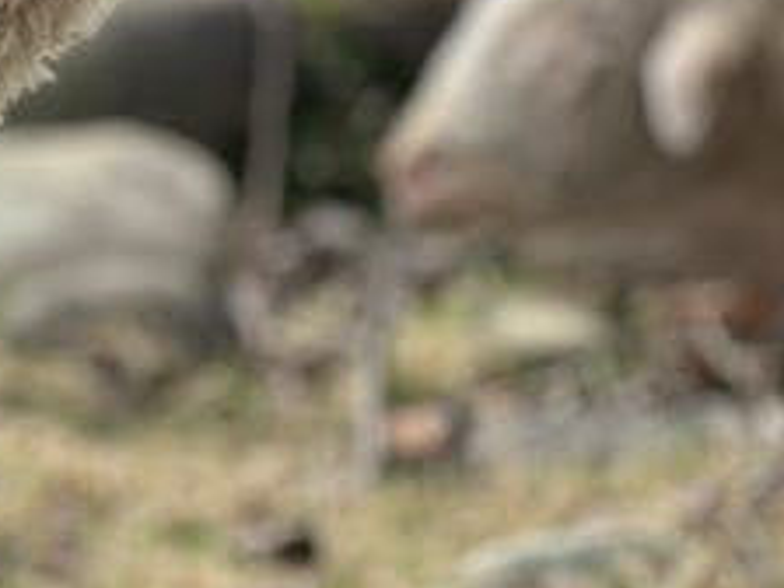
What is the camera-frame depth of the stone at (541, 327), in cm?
840.6
